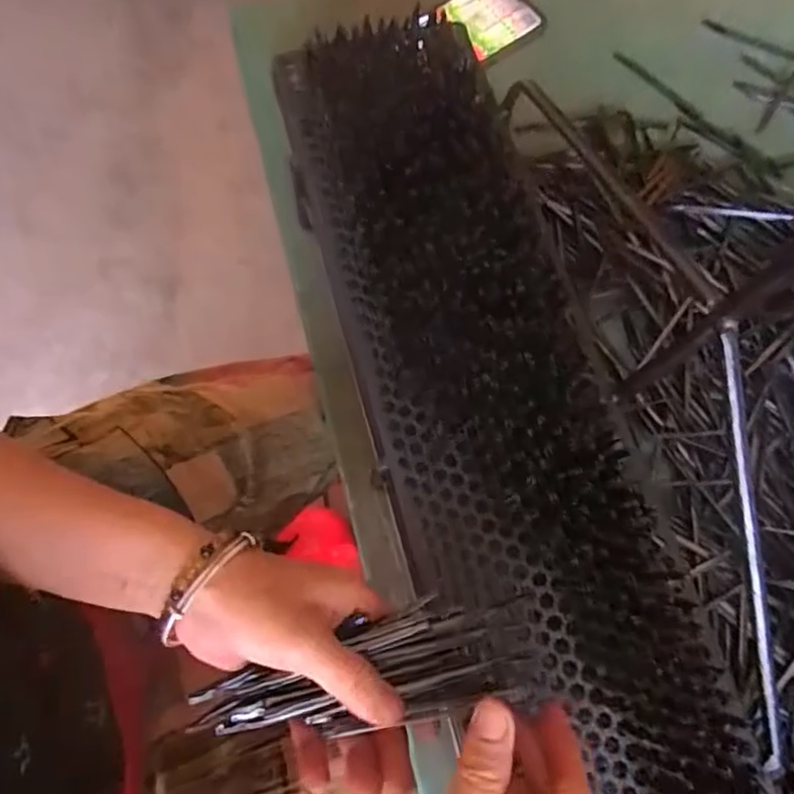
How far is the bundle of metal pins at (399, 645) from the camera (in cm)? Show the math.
Endpoints: (188, 727), (531, 640)
Physical size ~ 17.3 cm
Size in the image = sqrt((531 - 188)**2 + (727 - 640)**2) = 354 px
Focal length ~ 620 px
Depth = focal length * physical size / size in the image = 620 * 17.3 / 354 = 30.3 cm
